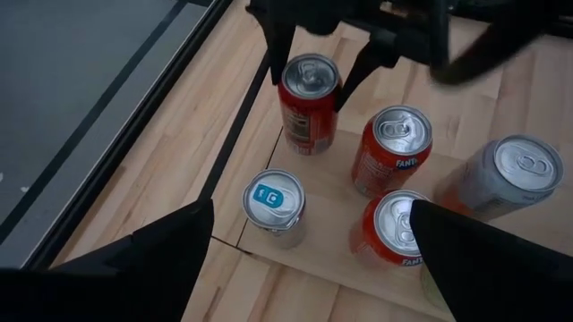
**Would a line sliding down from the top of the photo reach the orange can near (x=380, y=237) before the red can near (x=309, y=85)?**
No

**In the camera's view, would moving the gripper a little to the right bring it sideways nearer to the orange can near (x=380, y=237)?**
Yes

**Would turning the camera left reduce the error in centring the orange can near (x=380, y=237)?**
No

